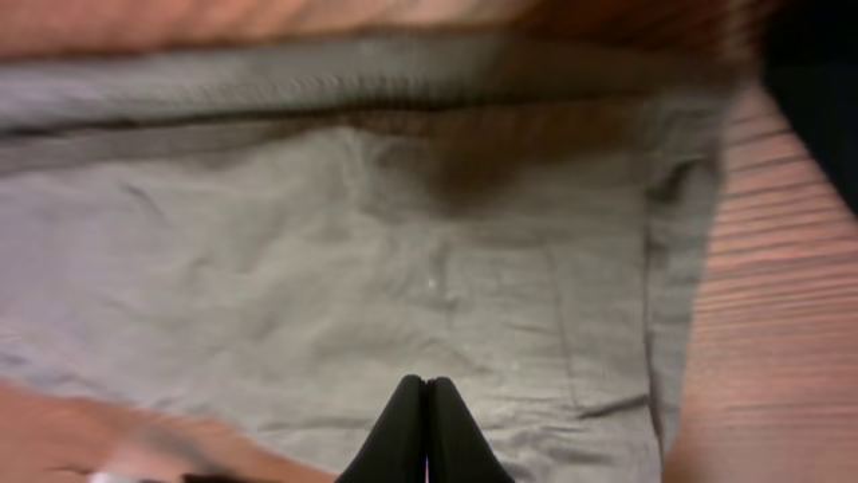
Compute the x-y correction (tool frame, no approach) needed to point the gripper at the grey cloth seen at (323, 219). Correction is 38 millimeters to the left and 11 millimeters up.
How far ahead, along the approach direction, is the grey cloth from the gripper fingers? About 79 millimeters, forward only.
